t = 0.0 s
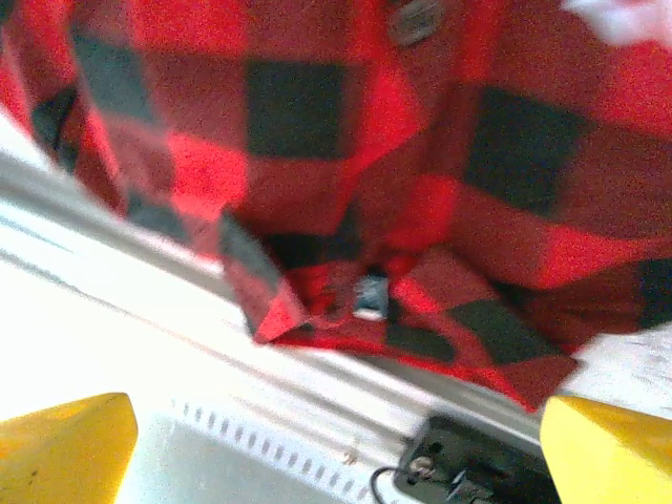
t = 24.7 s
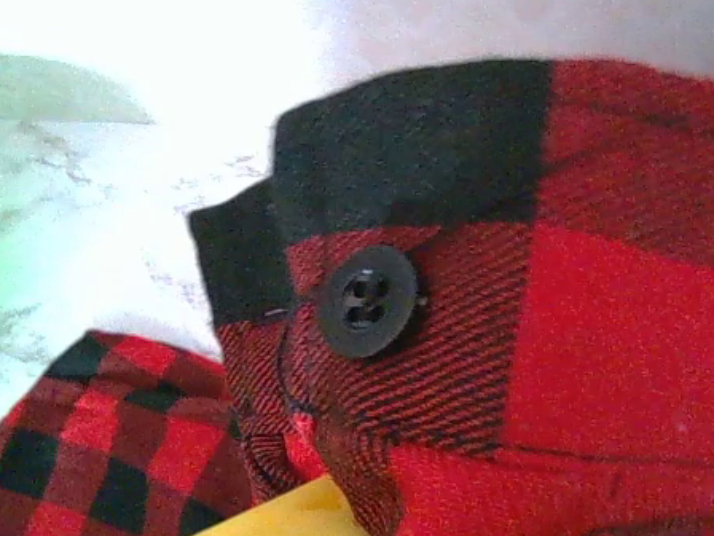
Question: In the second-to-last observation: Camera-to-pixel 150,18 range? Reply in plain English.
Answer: Pixel 150,18 sits about 0.138 m away.

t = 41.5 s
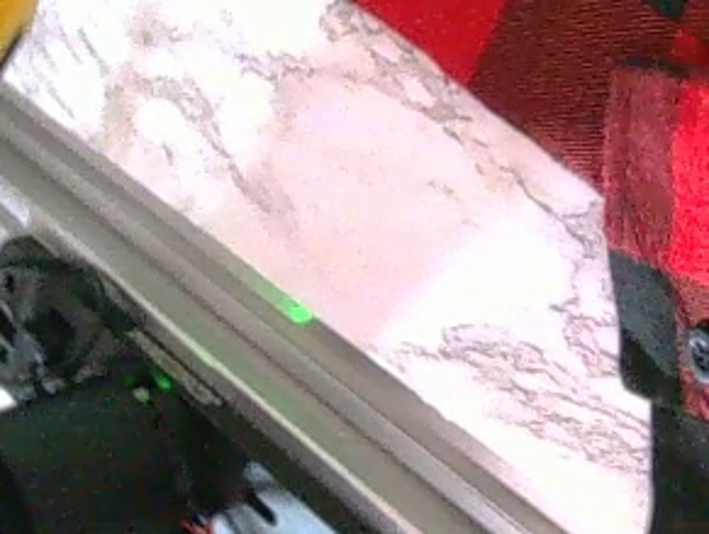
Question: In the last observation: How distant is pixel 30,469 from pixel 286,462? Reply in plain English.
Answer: ~0.073 m

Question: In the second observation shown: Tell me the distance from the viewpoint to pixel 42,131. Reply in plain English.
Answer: It's roughly 0.576 m from the lens.

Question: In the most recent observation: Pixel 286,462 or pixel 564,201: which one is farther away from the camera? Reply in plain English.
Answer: Looks like pixel 286,462.

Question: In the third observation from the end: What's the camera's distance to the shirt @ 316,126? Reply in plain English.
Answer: Approximately 0.148 m.

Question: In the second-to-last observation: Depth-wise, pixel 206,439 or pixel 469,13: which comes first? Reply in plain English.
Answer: Closer: pixel 469,13

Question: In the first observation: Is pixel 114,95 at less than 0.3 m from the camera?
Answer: Yep.

